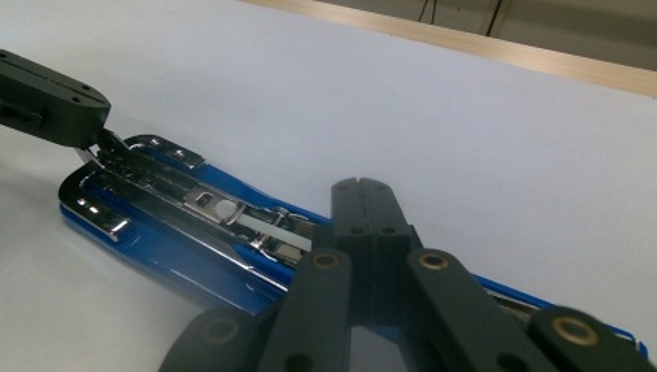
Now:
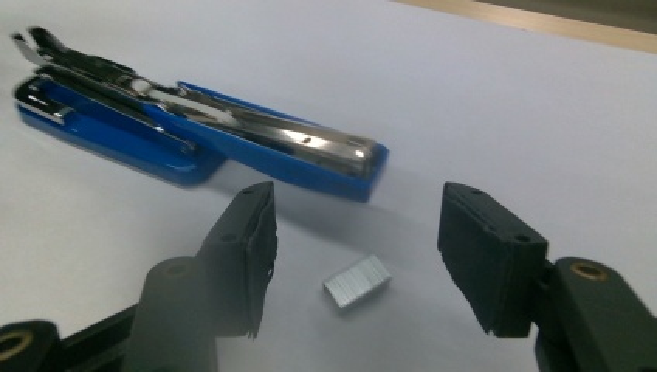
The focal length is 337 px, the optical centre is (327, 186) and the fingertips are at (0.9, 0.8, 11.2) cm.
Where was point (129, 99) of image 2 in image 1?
[211, 227]
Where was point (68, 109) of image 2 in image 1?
[122, 219]
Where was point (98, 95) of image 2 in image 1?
[168, 214]
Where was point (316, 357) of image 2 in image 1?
out of view
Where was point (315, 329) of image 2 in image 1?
out of view
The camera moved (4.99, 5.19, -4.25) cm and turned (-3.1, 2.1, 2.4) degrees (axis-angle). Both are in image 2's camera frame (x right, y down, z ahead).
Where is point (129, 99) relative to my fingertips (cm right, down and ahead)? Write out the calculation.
Same point in image 1: (211, 227)
Lens distortion: small
Without the rotation = (211, 227) rotated by (3.1, -2.1, -2.4) degrees = (199, 214)
Parallax in y = 214 - 99 = 115 px
Pixels from centre = 214 - 186 = 28 px
Depth = (focal length * move down - pixels from centre * move ahead) / parallax = (337 * 5.19 - 28 * (-4.25)) / 115 = (1749.03 - (-119)) / 115 = 1868.03 / 115 = 16.2 cm
Right of the camera = (x - centre x) * depth / focal length = (129 - 327) * 16.2 / 337 = -9.5 cm
Down from the camera = (y - centre y) * depth / focal length = (99 - 186) * 16.2 / 337 = -4.2 cm
Offset = (right, down, depth) - fingertips = (-9.5, -4.2, 16.2) - (0.9, 0.8, 11.2) = (-10.4, -5.0, 5.0) cm
Would closing now pinch that exact spot? no
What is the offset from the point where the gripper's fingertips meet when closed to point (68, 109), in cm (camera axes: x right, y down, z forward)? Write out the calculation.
Same point in image 1: (122, 219)
Lens distortion: small
Without the rotation = (122, 219) rotated by (3.1, -2.1, -2.4) degrees = (107, 210)
Parallax in y = 210 - 109 = 101 px
Pixels from centre = 210 - 186 = 24 px
Depth = (focal length * move down - pixels from centre * move ahead) / parallax = (337 * 5.19 - 24 * (-4.25)) / 101 = (1749.03 - (-102)) / 101 = 1851.03 / 101 = 18.3 cm
Right of the camera ~ -14.2 cm
Down from the camera ~ -4.3 cm
Offset = (right, down, depth) - fingertips = (-14.2, -4.3, 18.3) - (0.9, 0.8, 11.2) = (-15.1, -5.1, 7.1) cm
Would closing now pinch that exact spot? no
